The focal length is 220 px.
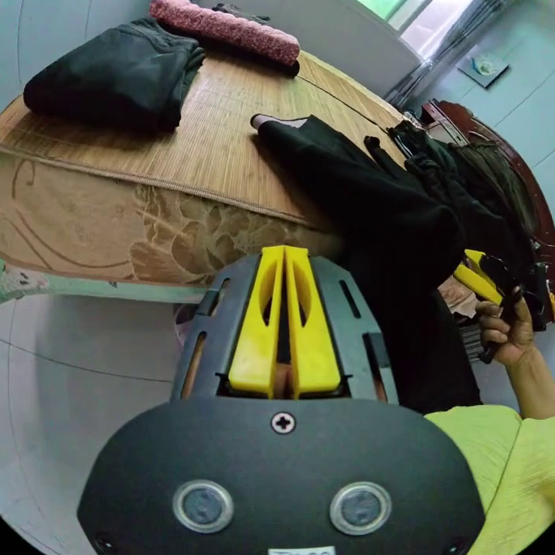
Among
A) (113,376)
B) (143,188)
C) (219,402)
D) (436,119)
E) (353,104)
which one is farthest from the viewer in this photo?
(436,119)

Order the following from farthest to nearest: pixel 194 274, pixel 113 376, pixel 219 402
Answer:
pixel 113 376, pixel 194 274, pixel 219 402

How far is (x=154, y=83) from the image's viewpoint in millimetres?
219

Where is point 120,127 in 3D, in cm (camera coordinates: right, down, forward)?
(-24.5, -22.0, 23.1)

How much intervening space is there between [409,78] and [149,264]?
3057 millimetres

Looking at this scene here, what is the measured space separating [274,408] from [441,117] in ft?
8.475

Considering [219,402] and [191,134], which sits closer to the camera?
[219,402]

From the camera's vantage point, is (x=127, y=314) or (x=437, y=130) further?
(x=437, y=130)

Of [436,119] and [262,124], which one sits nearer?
[262,124]

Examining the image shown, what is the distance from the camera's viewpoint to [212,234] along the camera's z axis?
0.973 feet

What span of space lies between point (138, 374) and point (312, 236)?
0.709 m

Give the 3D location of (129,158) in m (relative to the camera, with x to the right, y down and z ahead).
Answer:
(-0.205, -0.157, 0.229)

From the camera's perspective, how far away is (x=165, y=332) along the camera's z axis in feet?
2.342

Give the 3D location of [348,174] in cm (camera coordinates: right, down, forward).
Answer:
(10.6, -15.2, 29.2)

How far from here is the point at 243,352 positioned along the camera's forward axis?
0.239 feet

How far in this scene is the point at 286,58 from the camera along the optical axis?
52.0cm

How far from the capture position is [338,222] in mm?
360

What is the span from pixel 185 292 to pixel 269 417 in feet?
1.172

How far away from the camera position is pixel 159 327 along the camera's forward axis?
711 millimetres

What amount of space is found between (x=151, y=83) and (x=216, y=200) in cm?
22.9

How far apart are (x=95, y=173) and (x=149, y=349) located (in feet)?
2.097

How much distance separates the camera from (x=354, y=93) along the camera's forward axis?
92.7 centimetres

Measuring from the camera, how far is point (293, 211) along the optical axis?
1.082 feet
